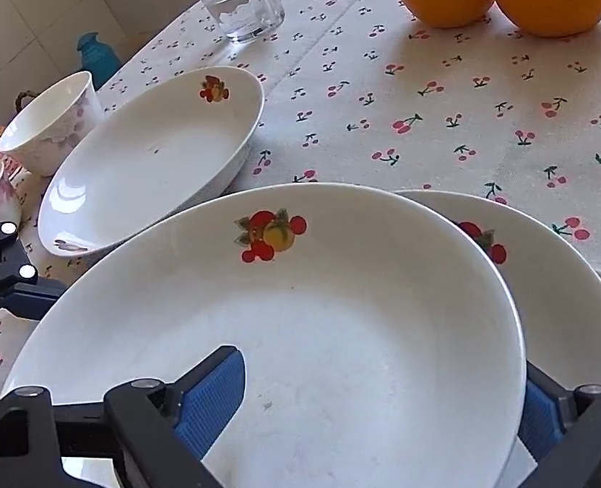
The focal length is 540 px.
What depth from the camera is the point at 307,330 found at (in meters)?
0.178

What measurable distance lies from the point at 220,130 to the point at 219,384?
289 millimetres

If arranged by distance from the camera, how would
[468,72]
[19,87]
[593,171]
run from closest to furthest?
[593,171]
[468,72]
[19,87]

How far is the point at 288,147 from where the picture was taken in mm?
334

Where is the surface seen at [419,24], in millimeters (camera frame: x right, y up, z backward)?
(87, 167, -379)

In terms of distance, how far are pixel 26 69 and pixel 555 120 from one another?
1886mm

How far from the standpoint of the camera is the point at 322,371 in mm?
166

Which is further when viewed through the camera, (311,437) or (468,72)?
(468,72)

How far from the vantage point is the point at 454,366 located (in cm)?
13.6

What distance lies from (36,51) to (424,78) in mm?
1806

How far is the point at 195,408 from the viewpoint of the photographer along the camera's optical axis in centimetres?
10.6

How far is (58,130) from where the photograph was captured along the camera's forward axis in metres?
0.414

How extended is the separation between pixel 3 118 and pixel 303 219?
1842 millimetres

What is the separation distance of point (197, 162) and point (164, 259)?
177 mm

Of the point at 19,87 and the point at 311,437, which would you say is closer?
the point at 311,437

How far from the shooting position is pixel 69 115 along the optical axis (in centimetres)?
41.6

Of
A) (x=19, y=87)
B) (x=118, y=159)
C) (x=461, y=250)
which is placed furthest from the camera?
(x=19, y=87)

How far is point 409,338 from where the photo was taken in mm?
156

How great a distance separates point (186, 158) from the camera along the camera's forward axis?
1.239 ft

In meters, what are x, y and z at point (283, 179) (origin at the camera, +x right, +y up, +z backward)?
(-0.010, 0.038, -0.318)

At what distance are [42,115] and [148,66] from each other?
129 mm

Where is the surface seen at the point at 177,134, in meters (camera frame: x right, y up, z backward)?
(-0.097, 0.084, -0.405)

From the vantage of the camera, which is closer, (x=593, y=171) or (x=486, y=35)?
(x=593, y=171)
